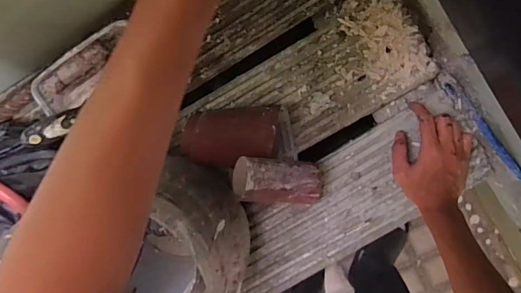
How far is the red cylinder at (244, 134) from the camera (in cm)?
56.2
